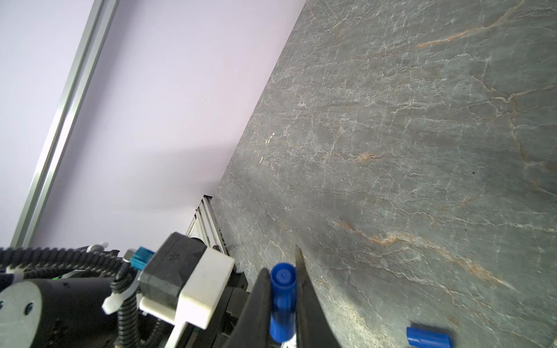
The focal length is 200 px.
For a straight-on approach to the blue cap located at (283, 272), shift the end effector 0.002 m to the right and 0.009 m up.
